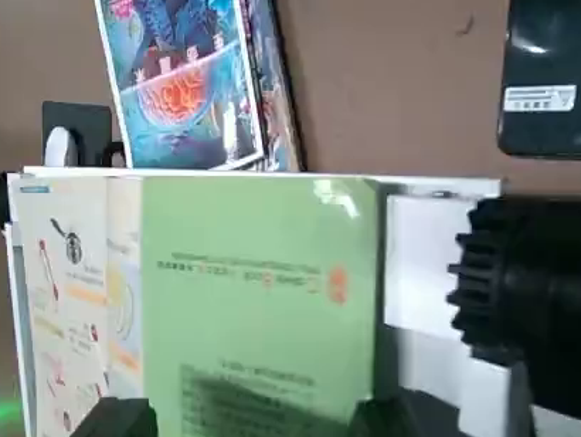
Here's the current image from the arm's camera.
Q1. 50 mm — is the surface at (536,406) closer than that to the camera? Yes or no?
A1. no

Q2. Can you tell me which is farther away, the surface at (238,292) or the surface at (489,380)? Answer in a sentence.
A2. It would be the surface at (238,292).

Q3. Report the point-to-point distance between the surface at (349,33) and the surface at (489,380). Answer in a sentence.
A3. I'd say 246 mm.

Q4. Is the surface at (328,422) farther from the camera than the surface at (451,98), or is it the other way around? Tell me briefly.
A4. Probably the surface at (451,98).

